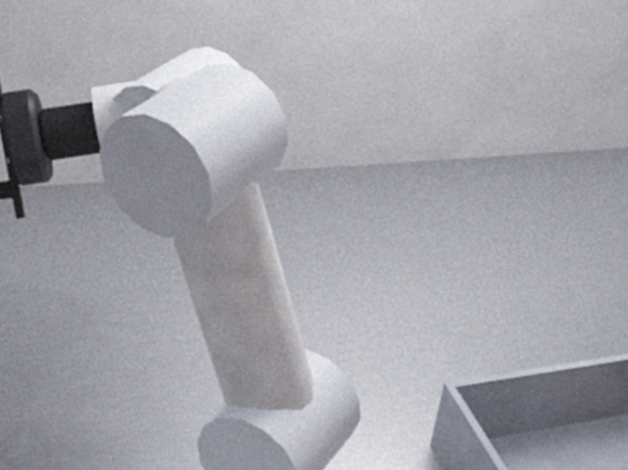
Depth-wise, point (x=433, y=446) or point (x=104, y=144): which comes first? Tell me briefly. -> In the depth comparison of point (x=433, y=446) and point (x=104, y=144), the closer one is point (x=104, y=144).
Please report the distance between the lens and point (x=74, y=121). Roughly is fine. Tell me briefly. -> The camera is separated from point (x=74, y=121) by 97 centimetres.
For this image, determine the depth of point (x=531, y=16). Roughly is fine. Tell me briefly. -> Point (x=531, y=16) sits 138 centimetres from the camera.
